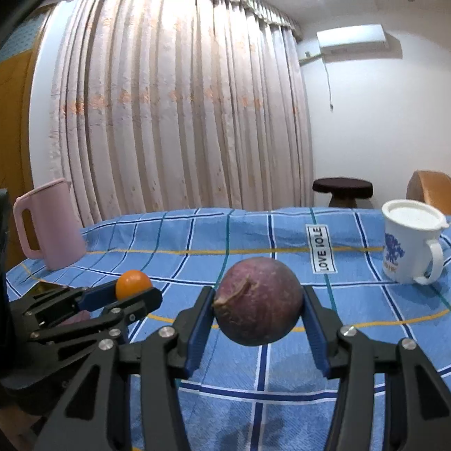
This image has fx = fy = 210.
If this photo were cropped to just its left half, would most of the small orange @ (132, 282) survive the crop?
Answer: yes
If I flick the small orange @ (132, 282) sideways toward whichever left-or-right border of the image is farthest, does it go right or left?
Answer: right
